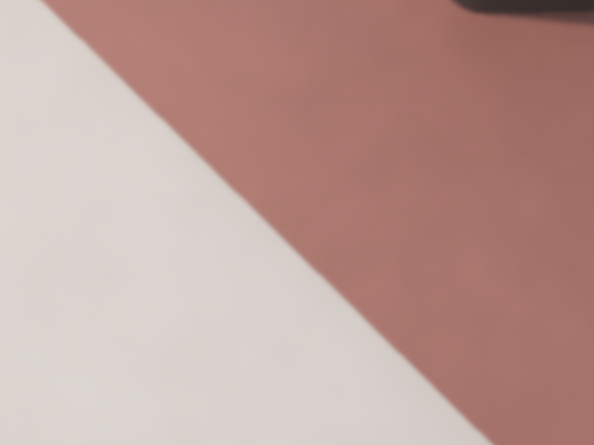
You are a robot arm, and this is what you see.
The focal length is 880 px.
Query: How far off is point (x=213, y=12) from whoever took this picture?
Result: 304 millimeters
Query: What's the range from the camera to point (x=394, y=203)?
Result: 284 millimeters
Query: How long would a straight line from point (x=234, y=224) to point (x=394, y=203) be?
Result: 52 millimeters
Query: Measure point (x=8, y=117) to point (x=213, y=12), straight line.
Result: 76 millimeters
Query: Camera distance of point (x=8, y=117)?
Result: 286 millimeters
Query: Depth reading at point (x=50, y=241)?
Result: 273 millimeters
